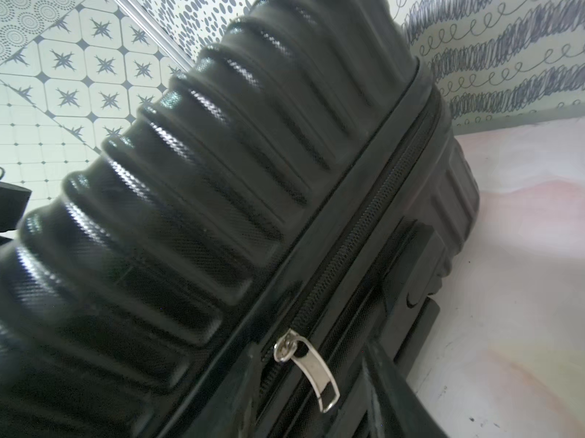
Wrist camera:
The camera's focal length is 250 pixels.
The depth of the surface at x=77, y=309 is 8.8 centimeters.
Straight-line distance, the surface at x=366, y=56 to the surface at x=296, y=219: 8.2 centimeters.
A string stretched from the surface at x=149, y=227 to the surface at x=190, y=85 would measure 5.5 centimeters.
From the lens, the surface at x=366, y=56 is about 11.8 centimeters away.
